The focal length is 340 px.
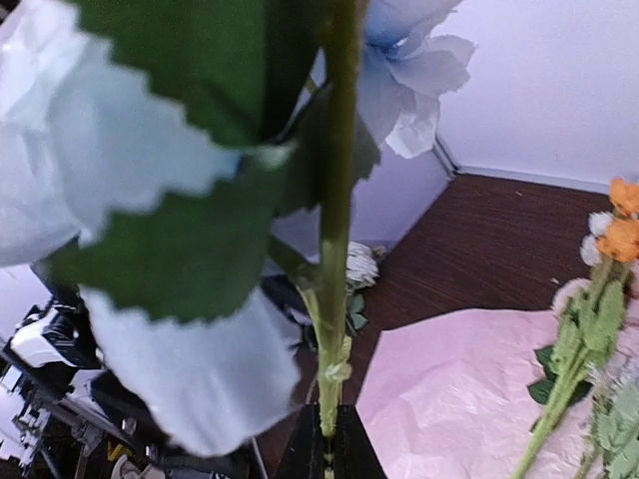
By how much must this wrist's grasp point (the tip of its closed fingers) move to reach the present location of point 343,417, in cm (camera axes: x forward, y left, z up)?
(-1.2, -0.3, 0.8)

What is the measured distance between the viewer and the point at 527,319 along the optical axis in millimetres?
372

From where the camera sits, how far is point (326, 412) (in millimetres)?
80

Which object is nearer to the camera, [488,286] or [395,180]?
[488,286]

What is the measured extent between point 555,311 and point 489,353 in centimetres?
9.7

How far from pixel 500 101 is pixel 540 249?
0.853 ft

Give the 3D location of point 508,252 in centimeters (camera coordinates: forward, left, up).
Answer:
(47.9, -28.9, -2.4)

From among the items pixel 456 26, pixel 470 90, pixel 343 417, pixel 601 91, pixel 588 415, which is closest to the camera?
pixel 343 417

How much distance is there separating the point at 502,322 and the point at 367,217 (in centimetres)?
41.7

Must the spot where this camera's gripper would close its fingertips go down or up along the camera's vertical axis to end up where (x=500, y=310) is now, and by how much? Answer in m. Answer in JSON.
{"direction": "down", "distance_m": 0.041}

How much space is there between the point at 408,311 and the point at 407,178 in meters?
0.34

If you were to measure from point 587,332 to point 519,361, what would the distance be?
0.354 feet

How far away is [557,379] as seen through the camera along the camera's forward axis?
0.855 feet

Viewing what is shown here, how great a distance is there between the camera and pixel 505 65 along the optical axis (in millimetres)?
424

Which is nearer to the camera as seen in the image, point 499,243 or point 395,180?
point 499,243

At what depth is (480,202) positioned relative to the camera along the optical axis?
1.990ft

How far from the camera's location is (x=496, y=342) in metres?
0.37

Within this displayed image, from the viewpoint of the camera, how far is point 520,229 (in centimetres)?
49.0

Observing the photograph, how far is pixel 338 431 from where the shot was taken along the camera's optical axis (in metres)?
0.07

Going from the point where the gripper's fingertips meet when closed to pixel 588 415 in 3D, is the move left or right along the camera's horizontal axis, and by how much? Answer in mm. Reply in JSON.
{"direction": "right", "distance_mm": 273}

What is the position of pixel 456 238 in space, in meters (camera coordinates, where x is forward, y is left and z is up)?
(0.588, -0.241, -0.001)

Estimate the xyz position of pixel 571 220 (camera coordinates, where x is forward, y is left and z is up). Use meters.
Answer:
(0.422, -0.377, 0.027)

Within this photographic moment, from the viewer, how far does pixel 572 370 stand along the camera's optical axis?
0.833ft

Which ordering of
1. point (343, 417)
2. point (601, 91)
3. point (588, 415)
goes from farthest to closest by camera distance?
point (601, 91), point (588, 415), point (343, 417)

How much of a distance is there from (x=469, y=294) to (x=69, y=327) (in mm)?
511

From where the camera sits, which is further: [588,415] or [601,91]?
[601,91]

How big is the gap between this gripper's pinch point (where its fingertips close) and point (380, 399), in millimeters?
412
